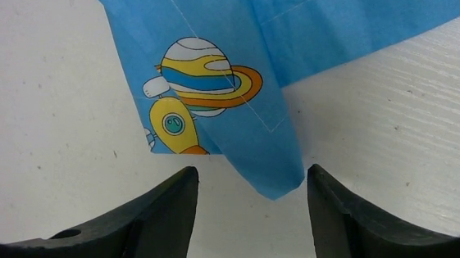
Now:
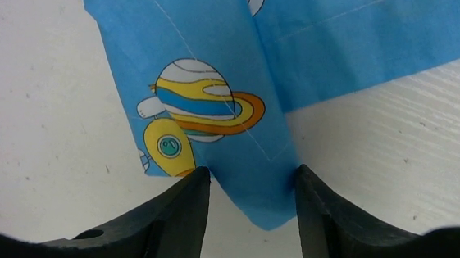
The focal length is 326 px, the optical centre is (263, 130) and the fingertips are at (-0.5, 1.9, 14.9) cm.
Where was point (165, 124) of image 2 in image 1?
[169, 103]
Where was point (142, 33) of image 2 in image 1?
[147, 17]
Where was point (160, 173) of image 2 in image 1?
[165, 150]
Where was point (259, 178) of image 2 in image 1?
[258, 149]
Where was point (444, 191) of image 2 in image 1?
[434, 155]
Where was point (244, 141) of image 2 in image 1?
[244, 113]
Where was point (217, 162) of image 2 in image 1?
[220, 135]
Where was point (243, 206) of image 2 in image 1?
[248, 176]
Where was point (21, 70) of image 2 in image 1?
[34, 62]
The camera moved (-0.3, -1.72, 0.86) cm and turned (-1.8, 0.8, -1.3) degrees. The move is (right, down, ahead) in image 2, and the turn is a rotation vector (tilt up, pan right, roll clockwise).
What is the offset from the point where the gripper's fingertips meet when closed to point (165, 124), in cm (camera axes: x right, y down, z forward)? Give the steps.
In image 1: (169, 103)
Lens distortion: small
Without the rotation = (169, 103) rotated by (1.8, -0.8, 1.3) degrees = (164, 90)
Disparity in y = 90 - 124 = -34 px
Pixels from centre = 90 - 130 = -40 px
Depth = (focal length * move down - pixels from centre * move ahead) / disparity = (326 * (-1.72) - (-40) * 0.86) / (-34) = (-560.72 - (-34.4)) / (-34) = -526.32 / (-34) = 15.5 cm
Right of the camera = (x - centre x) * depth / focal length = (165 - 263) * 15.5 / 326 = -4.7 cm
Down from the camera = (y - centre y) * depth / focal length = (124 - 130) * 15.5 / 326 = -0.3 cm
From the fingertips = (right, down, depth) - fingertips = (-4.7, -0.3, 15.5) - (-0.5, 1.9, 14.9) = (-4.2, -2.2, 0.6) cm
Between the fingers? no
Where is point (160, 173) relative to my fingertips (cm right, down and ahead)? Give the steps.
In image 1: (165, 150)
Lens distortion: small
Without the rotation = (165, 150) rotated by (1.8, -0.8, 1.3) degrees = (160, 138)
Disparity in y = 138 - 173 = -35 px
Pixels from centre = 138 - 130 = 8 px
Depth = (focal length * move down - pixels from centre * move ahead) / disparity = (326 * (-1.72) - 8 * 0.86) / (-35) = (-560.72 - 6.88) / (-35) = -567.6 / (-35) = 16.2 cm
Right of the camera = (x - centre x) * depth / focal length = (160 - 263) * 16.2 / 326 = -5.1 cm
Down from the camera = (y - centre y) * depth / focal length = (173 - 130) * 16.2 / 326 = 2.1 cm
From the fingertips = (right, down, depth) - fingertips = (-5.1, 2.1, 16.2) - (-0.5, 1.9, 14.9) = (-4.6, 0.2, 1.3) cm
Between the fingers? maybe
